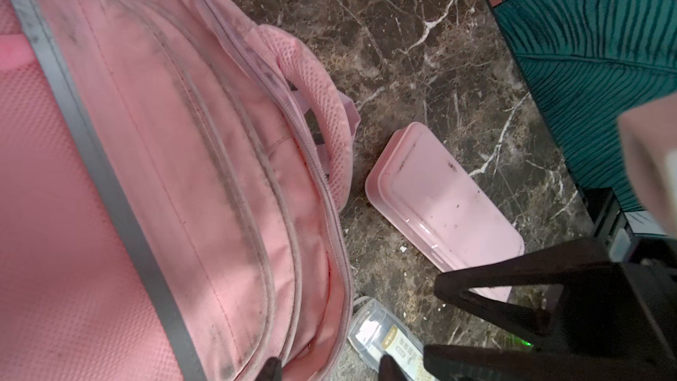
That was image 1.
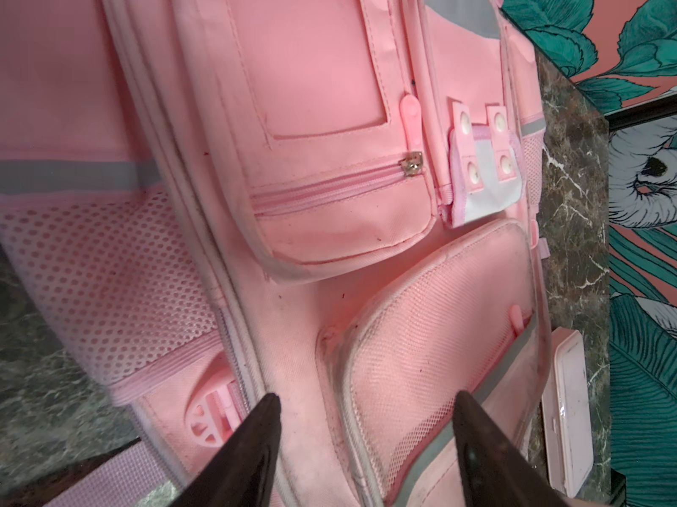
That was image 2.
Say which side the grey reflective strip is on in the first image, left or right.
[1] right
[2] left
2
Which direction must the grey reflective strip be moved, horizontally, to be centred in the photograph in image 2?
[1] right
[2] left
2
